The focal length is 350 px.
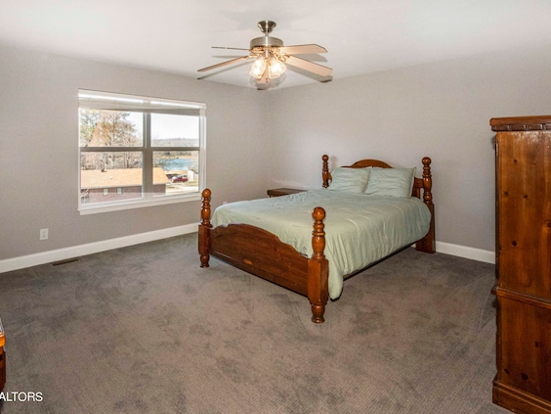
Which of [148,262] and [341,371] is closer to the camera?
[341,371]

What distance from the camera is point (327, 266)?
2.60 meters

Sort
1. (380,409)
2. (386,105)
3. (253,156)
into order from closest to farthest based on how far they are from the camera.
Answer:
(380,409) < (386,105) < (253,156)

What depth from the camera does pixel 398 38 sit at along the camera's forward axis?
10.6 ft

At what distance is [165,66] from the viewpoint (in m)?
4.18

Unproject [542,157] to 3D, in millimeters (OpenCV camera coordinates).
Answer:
(1149, -215, 1523)

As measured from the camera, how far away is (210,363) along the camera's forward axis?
2.05 meters

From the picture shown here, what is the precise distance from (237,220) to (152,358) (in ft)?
5.08

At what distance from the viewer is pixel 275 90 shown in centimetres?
588

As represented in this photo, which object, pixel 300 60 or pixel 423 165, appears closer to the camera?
pixel 300 60

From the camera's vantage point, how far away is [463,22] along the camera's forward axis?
2.80 m

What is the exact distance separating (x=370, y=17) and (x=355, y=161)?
8.08 feet

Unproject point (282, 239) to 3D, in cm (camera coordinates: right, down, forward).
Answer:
(6, 27, 290)

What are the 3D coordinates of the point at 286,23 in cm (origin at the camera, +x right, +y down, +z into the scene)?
(9, -147, 279)

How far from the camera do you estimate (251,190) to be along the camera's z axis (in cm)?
590

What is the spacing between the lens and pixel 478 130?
153 inches

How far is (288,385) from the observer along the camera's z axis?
73.7 inches

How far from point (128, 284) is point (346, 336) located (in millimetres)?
2044

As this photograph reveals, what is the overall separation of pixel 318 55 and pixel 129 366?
337 centimetres

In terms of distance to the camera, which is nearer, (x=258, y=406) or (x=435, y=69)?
(x=258, y=406)

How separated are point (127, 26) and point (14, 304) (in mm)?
2444

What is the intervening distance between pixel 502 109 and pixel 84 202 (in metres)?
4.82

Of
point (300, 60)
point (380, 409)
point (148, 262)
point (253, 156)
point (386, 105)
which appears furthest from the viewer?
point (253, 156)
